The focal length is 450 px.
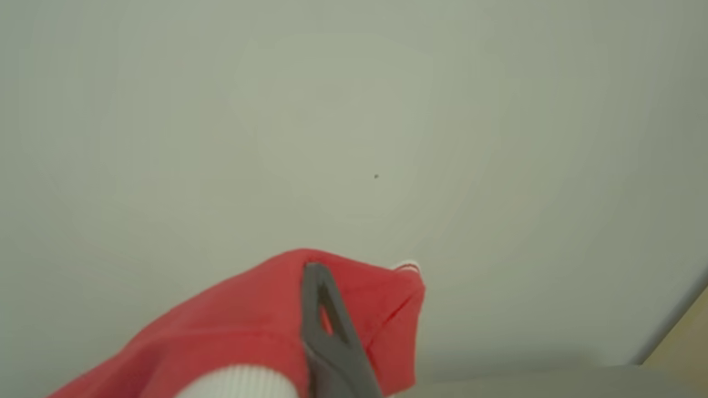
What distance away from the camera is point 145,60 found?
1.040 ft

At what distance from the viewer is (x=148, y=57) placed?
1.038 feet

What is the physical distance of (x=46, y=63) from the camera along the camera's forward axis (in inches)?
11.57

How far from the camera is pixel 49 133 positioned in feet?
1.029

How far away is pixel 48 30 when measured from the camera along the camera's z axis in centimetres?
28.7
